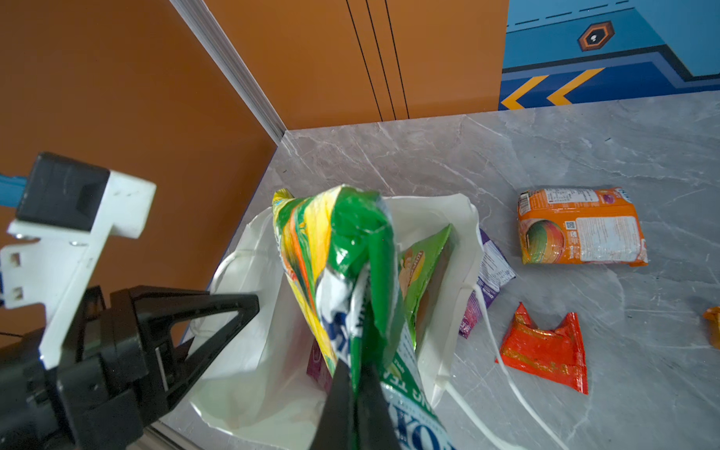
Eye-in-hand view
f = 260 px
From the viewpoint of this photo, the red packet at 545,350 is 33.3 cm away.
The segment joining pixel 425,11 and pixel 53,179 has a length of 56.1 cm.
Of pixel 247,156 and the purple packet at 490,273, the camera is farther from pixel 247,156.
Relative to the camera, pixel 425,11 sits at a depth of 47.3 cm.
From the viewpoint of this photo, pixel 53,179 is 11.6 cm away.
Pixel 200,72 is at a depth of 60.0 cm.
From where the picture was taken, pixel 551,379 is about 33.6 cm away.
